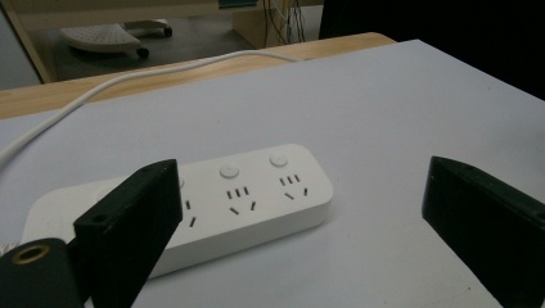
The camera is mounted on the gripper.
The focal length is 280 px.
Compared with pixel <133, 200>, is pixel <64, 196> closer to the camera? (Y/N)
N
Compared with pixel <176, 252>, is pixel <417, 60> closer to the camera? (Y/N)
N
Compared with pixel <485, 150>, is pixel <433, 271> closer to the camera? (Y/N)
Y
How far from pixel <64, 196> is pixel <433, 271>? Reply in plain English.
~26.8 cm
Find the depth of pixel <433, 75>. Reply in plain English.
Depth: 45.1 cm.
What distance separates pixel <485, 150> from pixel <433, 75>? Reply in plain English.
About 18.0 cm apart.
